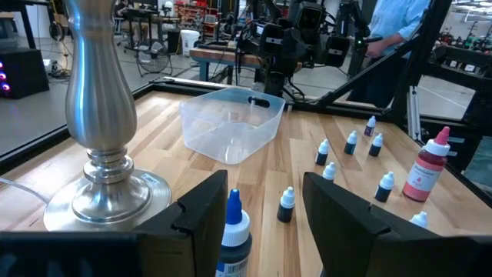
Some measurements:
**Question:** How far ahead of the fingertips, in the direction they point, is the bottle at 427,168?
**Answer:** about 24.1 centimeters

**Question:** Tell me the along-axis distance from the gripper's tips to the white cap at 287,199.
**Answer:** about 17.2 centimeters

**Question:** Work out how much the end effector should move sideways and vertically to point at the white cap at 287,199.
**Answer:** right: 3.9 centimeters, then down: 12.0 centimeters

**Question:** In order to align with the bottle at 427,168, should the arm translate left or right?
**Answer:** right

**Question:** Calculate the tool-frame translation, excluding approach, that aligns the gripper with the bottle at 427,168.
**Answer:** right: 26.1 centimeters, then down: 11.0 centimeters

